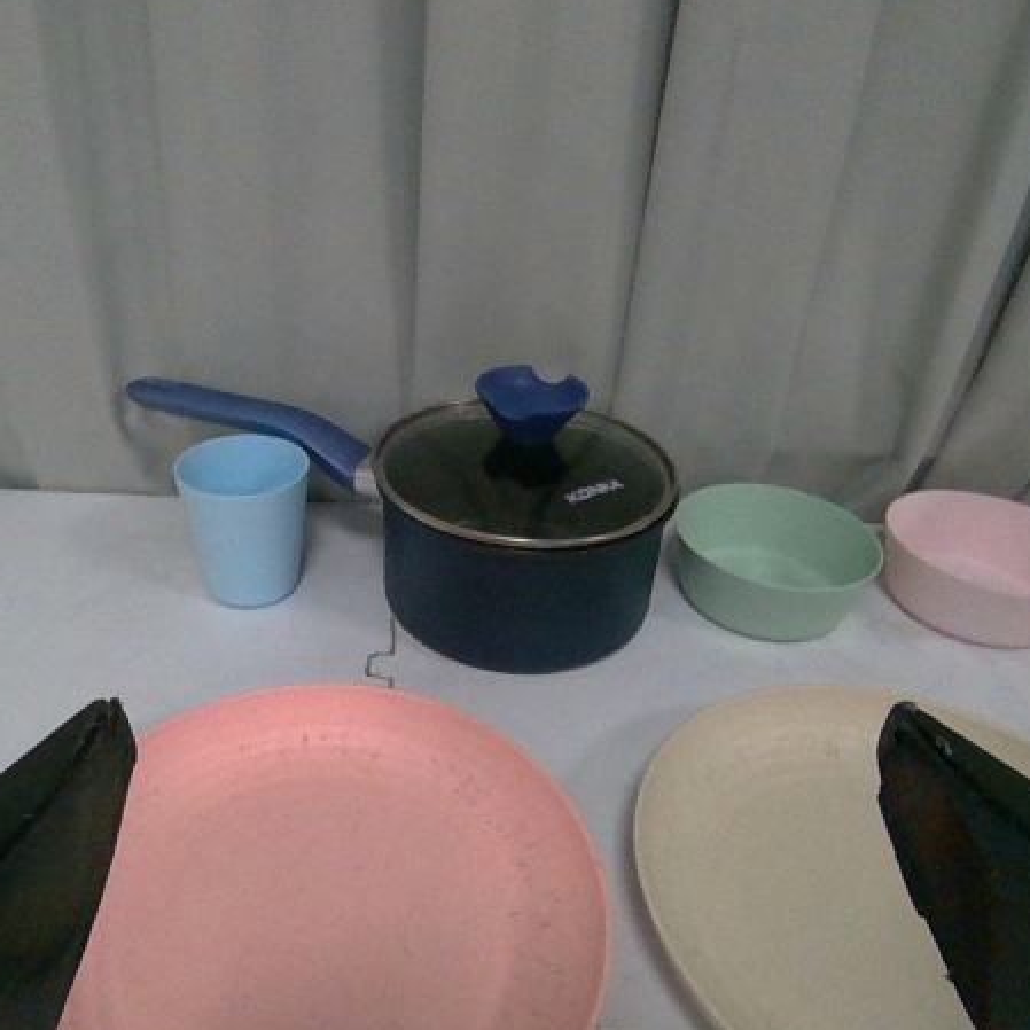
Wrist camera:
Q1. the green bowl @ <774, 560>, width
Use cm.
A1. Around 11.6 centimetres, I'd say.

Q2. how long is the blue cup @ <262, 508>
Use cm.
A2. Roughly 10.4 centimetres.

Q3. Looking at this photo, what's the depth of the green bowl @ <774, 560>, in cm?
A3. Maybe 60.0 centimetres.

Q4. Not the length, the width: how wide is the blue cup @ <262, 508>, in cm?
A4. About 6.4 centimetres across.

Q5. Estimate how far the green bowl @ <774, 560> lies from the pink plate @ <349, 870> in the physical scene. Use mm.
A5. Just about 361 millimetres.

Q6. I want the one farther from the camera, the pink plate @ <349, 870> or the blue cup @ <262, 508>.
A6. The blue cup lies farther out.

